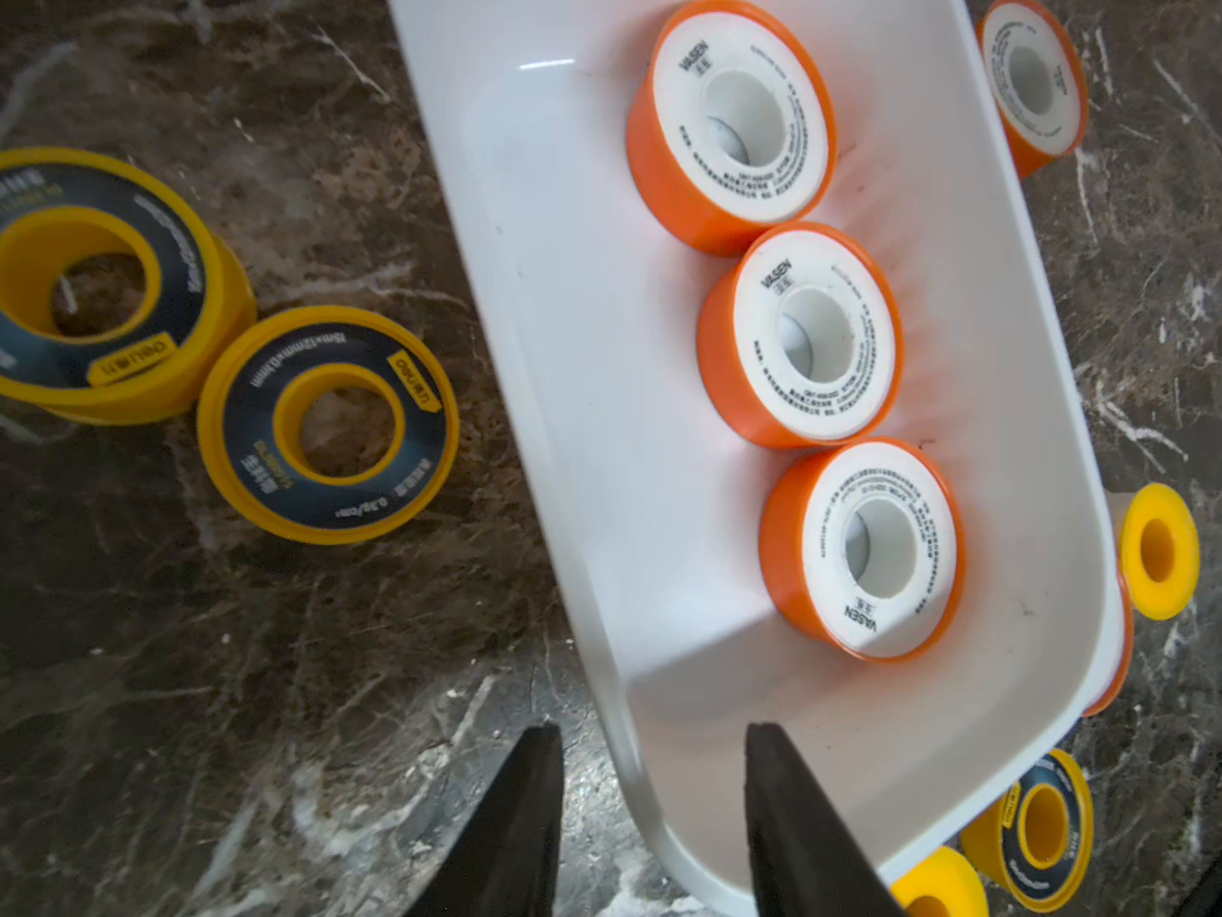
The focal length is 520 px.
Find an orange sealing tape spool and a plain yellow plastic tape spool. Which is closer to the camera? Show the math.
Orange sealing tape spool: at (730, 122), depth ≈ 17.8 cm
Plain yellow plastic tape spool: at (88, 380), depth ≈ 11.2 cm
Comparison: 11.2 < 17.8
Answer: plain yellow plastic tape spool
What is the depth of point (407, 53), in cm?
9.6
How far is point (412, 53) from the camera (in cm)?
9.6
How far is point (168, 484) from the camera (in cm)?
12.9
